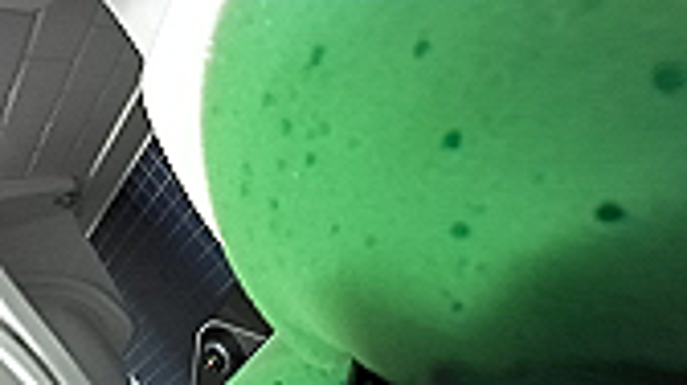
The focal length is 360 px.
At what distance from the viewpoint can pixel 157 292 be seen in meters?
1.124

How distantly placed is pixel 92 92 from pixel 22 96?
118 mm

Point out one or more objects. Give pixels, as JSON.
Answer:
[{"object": "lid", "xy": [177, 112]}, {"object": "sponge", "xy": [439, 174]}]

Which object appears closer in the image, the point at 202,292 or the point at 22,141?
the point at 22,141

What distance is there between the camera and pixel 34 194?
0.794 metres

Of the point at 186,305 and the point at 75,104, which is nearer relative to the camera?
the point at 75,104

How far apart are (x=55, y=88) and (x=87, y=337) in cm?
51.1

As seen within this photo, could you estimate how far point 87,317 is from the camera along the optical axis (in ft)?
2.615

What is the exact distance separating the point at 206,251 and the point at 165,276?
20.7 cm

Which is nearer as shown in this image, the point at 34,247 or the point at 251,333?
the point at 251,333

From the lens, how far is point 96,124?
79.7cm

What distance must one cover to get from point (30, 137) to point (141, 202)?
14.96 inches

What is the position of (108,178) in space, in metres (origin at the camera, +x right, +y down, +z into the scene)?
(-0.636, -0.049, 1.003)

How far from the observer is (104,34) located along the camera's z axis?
0.632 m

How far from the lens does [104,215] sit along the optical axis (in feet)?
3.737

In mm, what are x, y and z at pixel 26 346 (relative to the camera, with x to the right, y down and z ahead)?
(-527, 258, 607)

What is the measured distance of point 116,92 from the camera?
29.98 inches

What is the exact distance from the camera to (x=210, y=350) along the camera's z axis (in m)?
0.615
